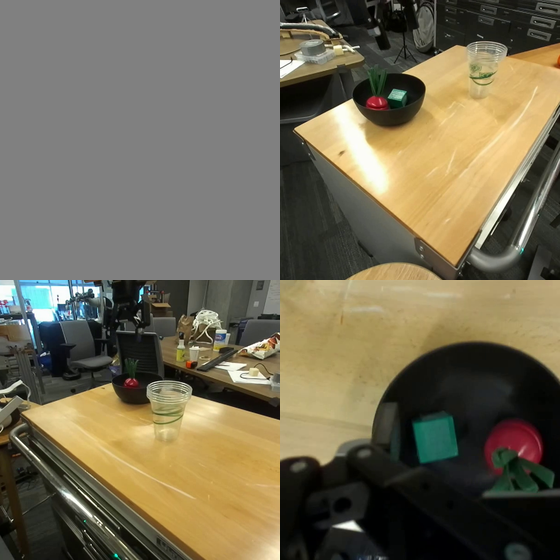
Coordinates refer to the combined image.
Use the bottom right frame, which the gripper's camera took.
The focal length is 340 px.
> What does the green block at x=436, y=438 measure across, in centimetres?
3.9
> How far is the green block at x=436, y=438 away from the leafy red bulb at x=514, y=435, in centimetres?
7.1
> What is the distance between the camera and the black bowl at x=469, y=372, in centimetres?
32.6
